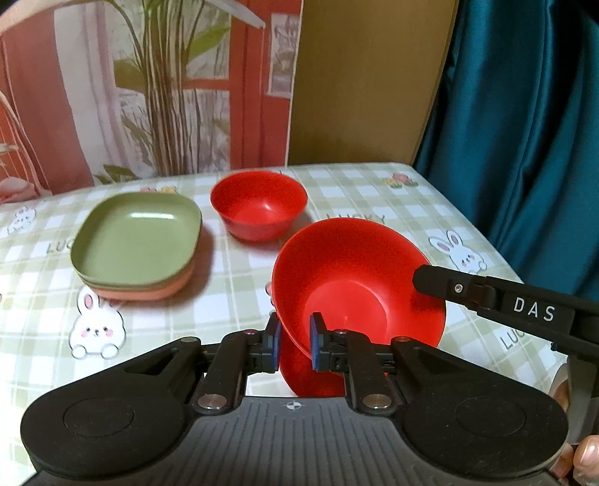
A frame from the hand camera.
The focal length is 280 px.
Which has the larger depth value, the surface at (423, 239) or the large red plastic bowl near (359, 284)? The surface at (423, 239), it's more distant.
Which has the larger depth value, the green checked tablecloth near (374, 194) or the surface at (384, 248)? The green checked tablecloth near (374, 194), it's more distant.
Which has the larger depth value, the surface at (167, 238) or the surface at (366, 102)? The surface at (366, 102), it's more distant.
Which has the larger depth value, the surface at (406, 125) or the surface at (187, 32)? The surface at (406, 125), it's more distant.
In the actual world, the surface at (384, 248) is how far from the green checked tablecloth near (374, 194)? Around 26.8 centimetres, point to point.
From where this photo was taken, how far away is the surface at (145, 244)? It's about 29.1 centimetres away.
